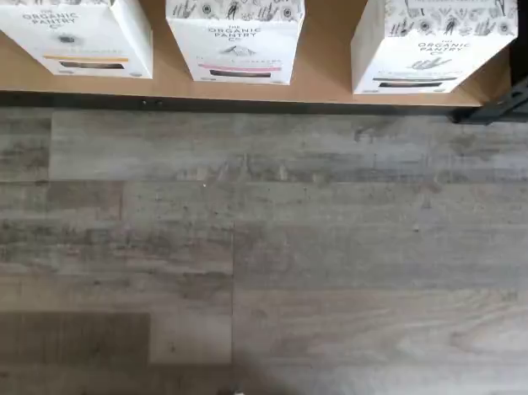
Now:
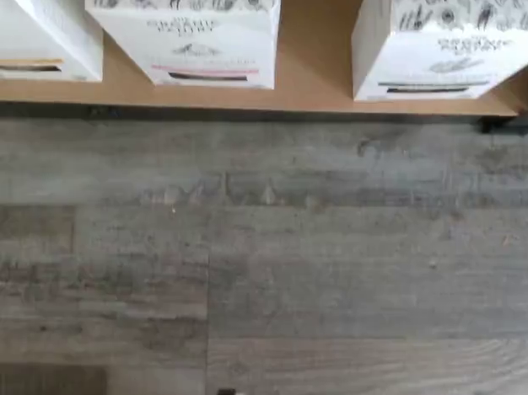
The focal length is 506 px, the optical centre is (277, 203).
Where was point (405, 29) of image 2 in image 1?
[394, 35]
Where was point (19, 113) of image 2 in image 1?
[77, 105]
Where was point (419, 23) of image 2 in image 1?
[404, 31]
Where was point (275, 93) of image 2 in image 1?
[290, 88]
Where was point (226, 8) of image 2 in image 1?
[268, 19]
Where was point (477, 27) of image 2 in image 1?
[446, 33]
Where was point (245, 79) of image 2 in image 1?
[269, 76]
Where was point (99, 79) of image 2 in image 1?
[150, 76]
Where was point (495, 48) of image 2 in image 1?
[459, 49]
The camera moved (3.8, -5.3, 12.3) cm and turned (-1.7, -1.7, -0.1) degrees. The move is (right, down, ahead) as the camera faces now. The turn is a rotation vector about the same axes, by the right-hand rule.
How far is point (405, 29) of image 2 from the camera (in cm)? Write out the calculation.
In image 1: (394, 35)
Lens distortion: small
Without the rotation = (394, 35) rotated by (1.7, 1.7, 0.1) degrees = (412, 17)
Disparity in y = 17 - 29 = -12 px
Pixels from centre = 17 - 203 = -186 px
Depth = (focal length * move down - pixels from centre * move ahead) / disparity = (506 * (-5.3) - (-186) * 12.3) / (-12) = (-2681.8 - (-2287.8)) / (-12) = -394 / (-12) = 32.8 cm
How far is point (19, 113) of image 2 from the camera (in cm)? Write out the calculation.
In image 1: (77, 105)
Lens distortion: small
Without the rotation = (77, 105) rotated by (1.7, 1.7, 0.1) degrees = (93, 90)
Disparity in x = 93 - 19 = 74 px
Pixels from centre = 93 - 277 = -184 px
Depth = (focal length * move right - pixels from centre * move ahead) / disparity = (506 * 3.8 - (-184) * 12.3) / 74 = (1922.8 - (-2263.2)) / 74 = 4186 / 74 = 56.6 cm
